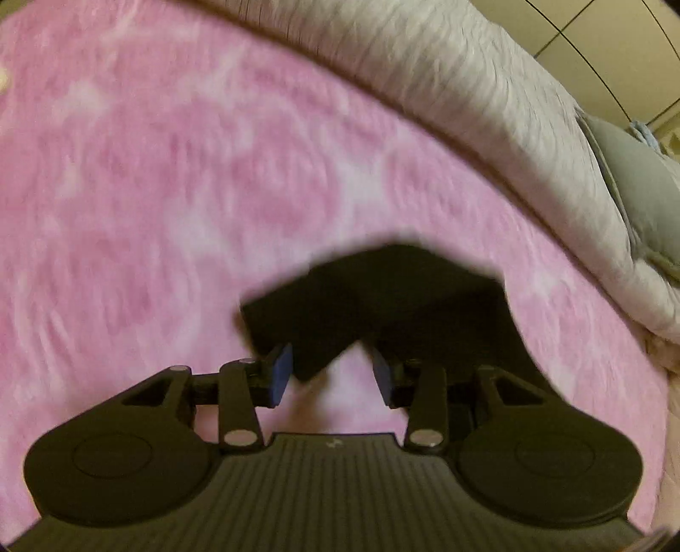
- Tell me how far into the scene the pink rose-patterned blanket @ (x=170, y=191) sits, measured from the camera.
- 0.197 metres
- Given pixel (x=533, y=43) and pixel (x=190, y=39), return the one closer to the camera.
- pixel (x=190, y=39)
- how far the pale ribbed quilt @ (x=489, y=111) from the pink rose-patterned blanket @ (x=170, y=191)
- 0.340 metres
